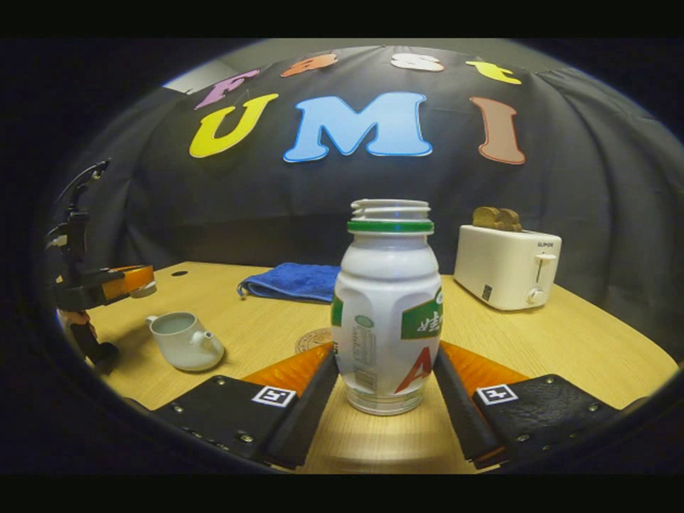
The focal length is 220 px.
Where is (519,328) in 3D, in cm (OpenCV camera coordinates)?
(26.2, 11.7, 21.8)

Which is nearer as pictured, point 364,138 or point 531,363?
point 531,363

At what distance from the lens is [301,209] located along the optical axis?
1.764ft

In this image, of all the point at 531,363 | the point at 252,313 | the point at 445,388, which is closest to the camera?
the point at 445,388

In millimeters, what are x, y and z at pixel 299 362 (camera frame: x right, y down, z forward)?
(-27, 69, 110)

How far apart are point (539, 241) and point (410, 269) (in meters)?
0.30

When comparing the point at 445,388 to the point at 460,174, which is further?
the point at 460,174

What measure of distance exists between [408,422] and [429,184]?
499 mm

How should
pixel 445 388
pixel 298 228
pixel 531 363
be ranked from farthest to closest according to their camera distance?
pixel 298 228
pixel 531 363
pixel 445 388

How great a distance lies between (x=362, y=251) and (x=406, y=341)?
0.172 ft

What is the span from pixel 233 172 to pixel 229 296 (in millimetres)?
428

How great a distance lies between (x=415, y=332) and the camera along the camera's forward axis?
0.296 feet

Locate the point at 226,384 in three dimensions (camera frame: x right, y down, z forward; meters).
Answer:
(-0.055, 0.062, 0.067)

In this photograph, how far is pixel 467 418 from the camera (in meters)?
0.05

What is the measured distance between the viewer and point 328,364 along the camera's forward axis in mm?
108

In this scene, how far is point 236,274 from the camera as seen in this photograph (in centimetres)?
54.2

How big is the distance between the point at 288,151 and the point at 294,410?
59.1cm

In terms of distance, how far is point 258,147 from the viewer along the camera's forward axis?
50.3 cm

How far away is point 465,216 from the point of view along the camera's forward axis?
0.45 meters

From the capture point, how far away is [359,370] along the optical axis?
103 millimetres

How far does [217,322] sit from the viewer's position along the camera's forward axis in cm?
28.7

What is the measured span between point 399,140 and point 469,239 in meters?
0.30

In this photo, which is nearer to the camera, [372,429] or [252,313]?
[372,429]
